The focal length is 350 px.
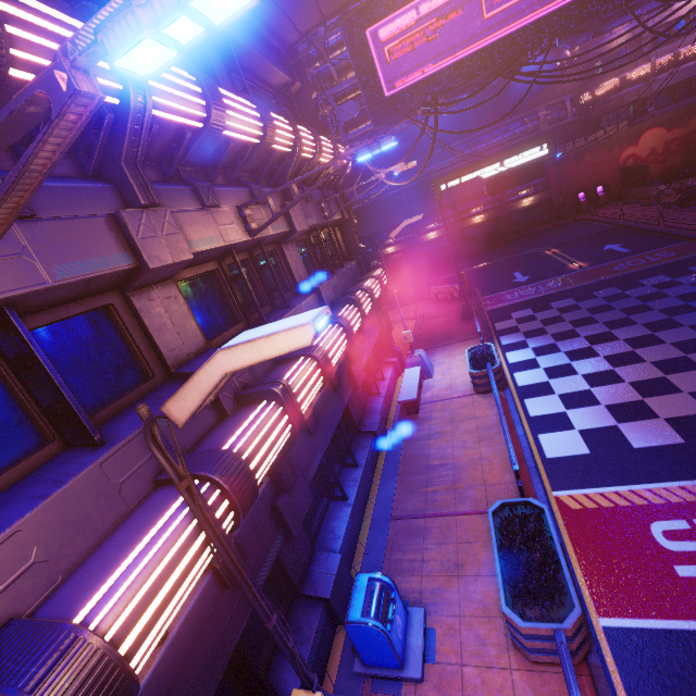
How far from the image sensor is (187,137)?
201 inches

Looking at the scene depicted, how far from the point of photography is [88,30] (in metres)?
1.57

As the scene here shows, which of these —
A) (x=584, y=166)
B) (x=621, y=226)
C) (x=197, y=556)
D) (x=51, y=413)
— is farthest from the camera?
(x=584, y=166)

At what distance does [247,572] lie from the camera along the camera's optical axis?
3.45 meters

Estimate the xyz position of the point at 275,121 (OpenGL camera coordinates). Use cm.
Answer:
(-153, 481, -738)

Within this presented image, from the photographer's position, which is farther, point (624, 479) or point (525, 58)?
point (525, 58)

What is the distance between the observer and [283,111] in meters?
8.08

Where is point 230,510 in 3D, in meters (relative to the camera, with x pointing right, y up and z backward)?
(-1.27, -1.75, -3.74)

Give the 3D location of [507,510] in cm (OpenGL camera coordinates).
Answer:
(304, -310, -664)

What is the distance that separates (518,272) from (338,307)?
19494 millimetres

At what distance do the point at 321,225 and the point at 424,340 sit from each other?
9050 millimetres

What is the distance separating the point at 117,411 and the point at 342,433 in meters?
5.73

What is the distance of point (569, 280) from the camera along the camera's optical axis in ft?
63.6

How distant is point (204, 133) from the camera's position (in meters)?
5.36

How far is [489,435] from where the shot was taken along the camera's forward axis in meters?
9.81

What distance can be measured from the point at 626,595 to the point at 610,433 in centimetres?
411

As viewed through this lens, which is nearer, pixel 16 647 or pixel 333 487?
pixel 16 647

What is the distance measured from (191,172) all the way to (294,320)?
527 cm

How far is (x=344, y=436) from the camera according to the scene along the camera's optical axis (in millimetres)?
9164

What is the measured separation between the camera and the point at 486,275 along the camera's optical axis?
2656 centimetres

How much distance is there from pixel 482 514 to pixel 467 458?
1875 millimetres

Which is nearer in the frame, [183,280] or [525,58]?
[183,280]

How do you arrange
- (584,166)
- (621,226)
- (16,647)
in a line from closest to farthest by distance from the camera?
(16,647) → (621,226) → (584,166)
